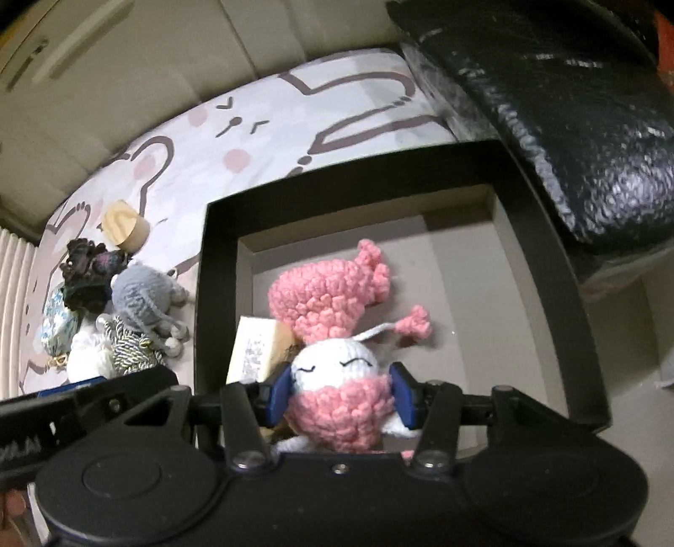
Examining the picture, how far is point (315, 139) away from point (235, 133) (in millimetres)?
110

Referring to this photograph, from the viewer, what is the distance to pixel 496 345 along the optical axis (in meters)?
0.183

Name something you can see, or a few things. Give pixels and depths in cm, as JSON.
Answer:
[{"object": "black box", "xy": [219, 269], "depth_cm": 19.0}, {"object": "small yellow packet", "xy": [257, 349], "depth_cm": 15.6}, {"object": "pink-and-white crochet doll", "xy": [337, 378], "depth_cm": 12.1}]

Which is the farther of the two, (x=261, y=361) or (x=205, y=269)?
(x=205, y=269)

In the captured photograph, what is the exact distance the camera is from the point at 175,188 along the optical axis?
306 mm

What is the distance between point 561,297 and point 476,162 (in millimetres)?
102

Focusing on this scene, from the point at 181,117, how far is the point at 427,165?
1.220ft

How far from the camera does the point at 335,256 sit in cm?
22.8

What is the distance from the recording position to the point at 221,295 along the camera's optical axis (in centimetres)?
18.6

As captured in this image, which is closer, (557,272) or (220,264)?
(557,272)

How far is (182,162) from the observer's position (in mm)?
322

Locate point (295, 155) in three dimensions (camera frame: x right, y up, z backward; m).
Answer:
(-0.046, 0.131, -0.279)

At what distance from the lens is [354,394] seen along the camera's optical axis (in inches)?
4.60

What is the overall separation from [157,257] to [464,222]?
28.3 centimetres

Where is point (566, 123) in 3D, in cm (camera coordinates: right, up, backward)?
(14.6, 11.1, -14.4)

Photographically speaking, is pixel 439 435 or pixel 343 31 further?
pixel 343 31

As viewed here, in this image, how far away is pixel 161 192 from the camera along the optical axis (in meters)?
0.311

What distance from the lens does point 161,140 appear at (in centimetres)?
35.0
